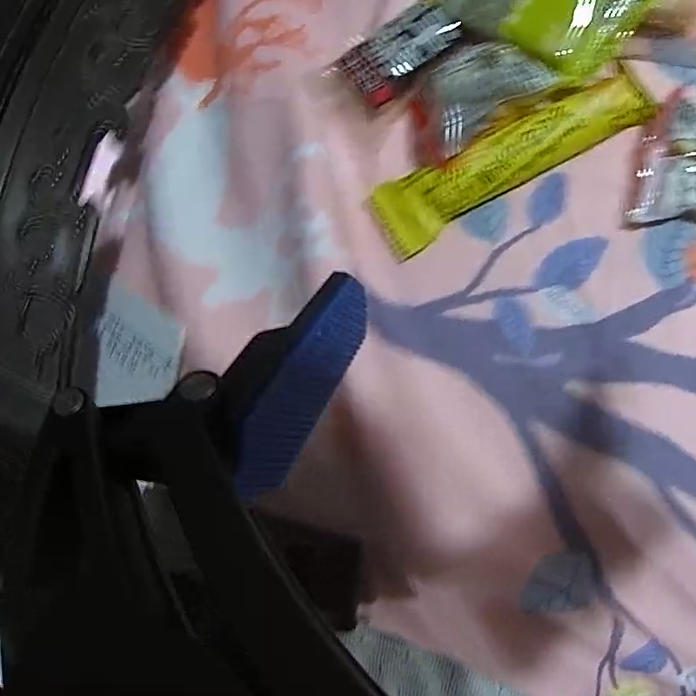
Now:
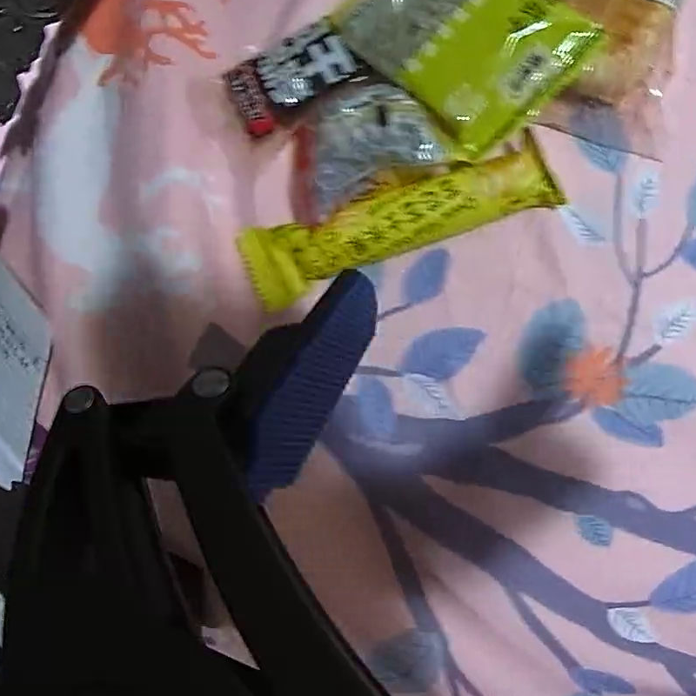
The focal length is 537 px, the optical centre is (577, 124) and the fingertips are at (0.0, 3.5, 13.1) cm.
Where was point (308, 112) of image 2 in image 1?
[420, 78]
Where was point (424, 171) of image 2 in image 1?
[537, 100]
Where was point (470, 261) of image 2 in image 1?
[585, 177]
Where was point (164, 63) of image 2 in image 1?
[271, 68]
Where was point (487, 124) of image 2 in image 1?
[583, 54]
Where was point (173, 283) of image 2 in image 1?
[309, 246]
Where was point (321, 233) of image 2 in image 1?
[452, 170]
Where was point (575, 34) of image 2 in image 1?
out of view
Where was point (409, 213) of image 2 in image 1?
[528, 140]
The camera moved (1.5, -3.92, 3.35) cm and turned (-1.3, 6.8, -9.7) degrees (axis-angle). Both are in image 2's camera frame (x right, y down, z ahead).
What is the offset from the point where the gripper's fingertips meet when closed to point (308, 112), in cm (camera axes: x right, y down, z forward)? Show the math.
Match in image 1: (420, 78)
Lens distortion: noticeable, but triangulation still works here
Corrected for the turn = (420, 78) rotated by (1.3, -6.8, 9.7) degrees = (359, 31)
Shift in y = 31 - 112 = -81 px
Pixels from centre = 31 - 124 = -93 px
Depth = (focal length * move down - pixels from centre * move ahead) / shift = (537 * (-3.92) - (-93) * 3.35) / (-81) = (-2105.04 - (-311.55)) / (-81) = -1793.49 / (-81) = 22.1 cm
Right of the camera: about -12.1 cm
Down from the camera: about -0.5 cm
Offset = (right, down, depth) - fingertips = (-12.1, -0.5, 22.1) - (0.0, 3.5, 13.1) = (-12.1, -4.0, 9.0) cm
Would the fingertips close on that exact spot? no
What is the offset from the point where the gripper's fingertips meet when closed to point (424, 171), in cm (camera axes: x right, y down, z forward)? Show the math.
Match in image 1: (537, 100)
Lens distortion: small
Corrected for the turn = (537, 100) rotated by (1.3, -6.8, 9.7) degrees = (478, 75)
Shift in y = 75 - 171 = -96 px
Pixels from centre = 75 - 124 = -49 px
Depth = (focal length * move down - pixels from centre * move ahead) / shift = (537 * (-3.92) - (-49) * 3.35) / (-96) = (-2105.04 - (-164.15)) / (-96) = -1940.89 / (-96) = 20.2 cm
Right of the camera: about -6.0 cm
Down from the camera: about 1.9 cm
Offset = (right, down, depth) - fingertips = (-6.0, 1.9, 20.2) - (0.0, 3.5, 13.1) = (-6.0, -1.6, 7.1) cm
Would the fingertips close on that exact spot? no
